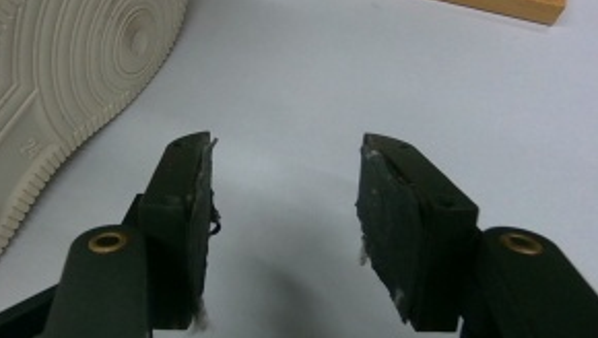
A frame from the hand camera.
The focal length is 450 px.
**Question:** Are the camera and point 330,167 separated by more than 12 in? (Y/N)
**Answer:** N.

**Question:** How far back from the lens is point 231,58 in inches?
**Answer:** 6.8

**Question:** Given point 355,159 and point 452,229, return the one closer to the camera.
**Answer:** point 452,229

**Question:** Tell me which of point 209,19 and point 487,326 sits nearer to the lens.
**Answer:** point 487,326

